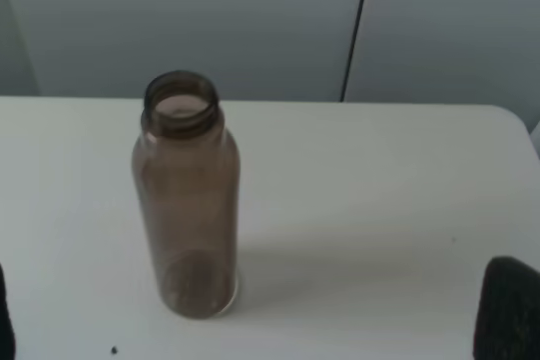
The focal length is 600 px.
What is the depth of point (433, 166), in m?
0.552
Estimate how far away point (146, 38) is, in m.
0.734
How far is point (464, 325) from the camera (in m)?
0.454
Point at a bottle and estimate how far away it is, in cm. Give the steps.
Pixel: (188, 200)
Edge pixels: (138, 194), (238, 194)
Apparent size = 238 - 138 = 100 px
Real size ≈ 5.9 cm
Distance = focal length × real size / apparent size = 600 × 5.9 / 100 = 35.4 cm
